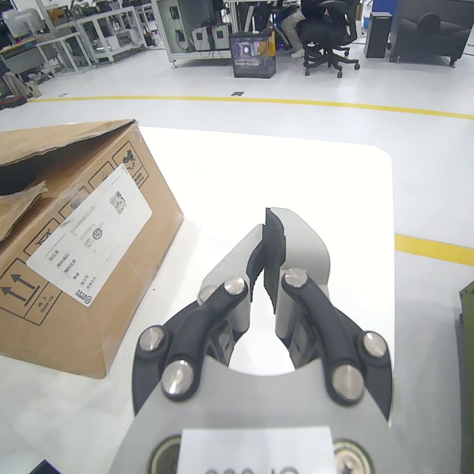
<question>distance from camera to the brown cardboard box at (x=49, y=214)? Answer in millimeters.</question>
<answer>The brown cardboard box at (x=49, y=214) sits about 171mm away.</answer>
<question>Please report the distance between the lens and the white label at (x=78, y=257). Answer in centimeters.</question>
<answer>About 19.8cm from the camera.</answer>
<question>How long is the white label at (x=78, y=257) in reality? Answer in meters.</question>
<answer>It's about 0.128m long.</answer>
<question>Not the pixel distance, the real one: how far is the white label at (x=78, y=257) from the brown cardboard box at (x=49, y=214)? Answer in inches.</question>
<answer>Best guess: 1.8in.</answer>
